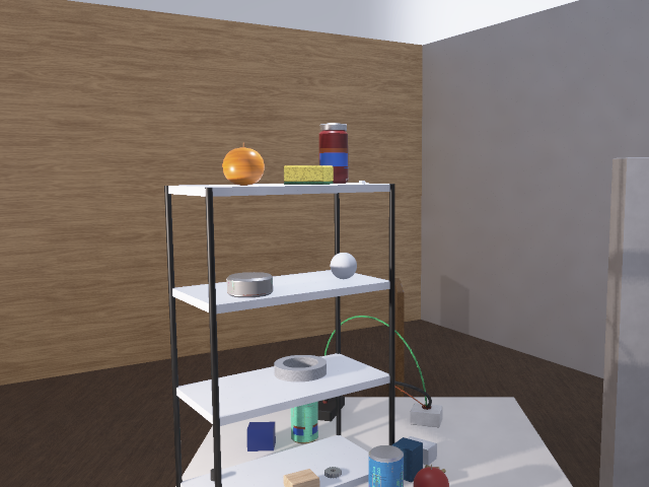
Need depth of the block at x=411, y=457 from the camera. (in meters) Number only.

1.29

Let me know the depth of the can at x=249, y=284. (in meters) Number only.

1.14

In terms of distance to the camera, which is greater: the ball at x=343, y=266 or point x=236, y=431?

point x=236, y=431

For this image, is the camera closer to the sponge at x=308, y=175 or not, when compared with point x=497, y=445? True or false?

True.

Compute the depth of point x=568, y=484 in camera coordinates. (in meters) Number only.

1.27

